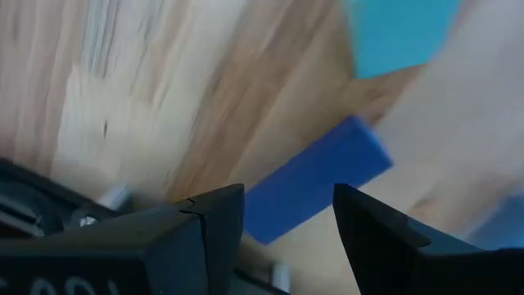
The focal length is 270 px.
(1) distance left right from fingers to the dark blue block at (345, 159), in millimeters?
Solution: right 25 millimeters
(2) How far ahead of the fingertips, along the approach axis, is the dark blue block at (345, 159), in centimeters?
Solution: 1.0 centimeters
